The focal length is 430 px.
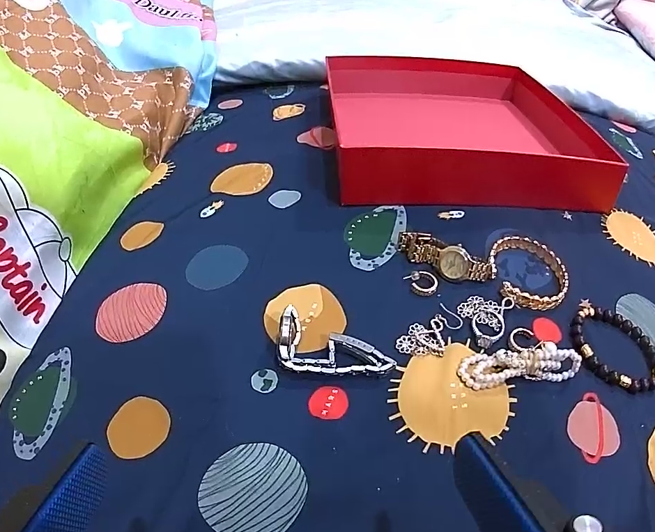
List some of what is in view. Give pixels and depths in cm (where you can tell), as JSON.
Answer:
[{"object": "gold chain bracelet", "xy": [531, 274]}, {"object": "pearl bracelet", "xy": [518, 364]}, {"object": "silver watch", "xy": [325, 349], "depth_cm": 22.3}, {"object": "empty red box", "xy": [465, 151], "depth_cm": 28.0}, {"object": "gold watch", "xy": [448, 259], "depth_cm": 26.0}, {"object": "dark bead bracelet", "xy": [618, 342]}]

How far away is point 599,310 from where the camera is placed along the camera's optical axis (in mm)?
235

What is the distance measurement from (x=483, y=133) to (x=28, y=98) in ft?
1.382

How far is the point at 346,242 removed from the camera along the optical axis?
0.285 m

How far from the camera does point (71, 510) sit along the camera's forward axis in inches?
3.04

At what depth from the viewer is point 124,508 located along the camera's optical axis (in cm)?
15.4

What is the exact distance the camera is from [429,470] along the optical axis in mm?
173

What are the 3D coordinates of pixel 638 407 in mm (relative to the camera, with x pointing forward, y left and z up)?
(189, -183, -73)

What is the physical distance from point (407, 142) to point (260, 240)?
0.183m

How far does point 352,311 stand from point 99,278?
0.569ft

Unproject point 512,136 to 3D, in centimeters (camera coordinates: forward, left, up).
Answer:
(40.6, -19.5, 13.8)

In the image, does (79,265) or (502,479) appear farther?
(79,265)

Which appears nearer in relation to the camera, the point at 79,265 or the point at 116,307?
the point at 116,307

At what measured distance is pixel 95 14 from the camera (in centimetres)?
43.2

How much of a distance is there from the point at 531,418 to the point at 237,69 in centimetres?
48.6

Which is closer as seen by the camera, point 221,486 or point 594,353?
point 221,486

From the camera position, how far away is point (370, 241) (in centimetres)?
28.7

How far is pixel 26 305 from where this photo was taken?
240 millimetres
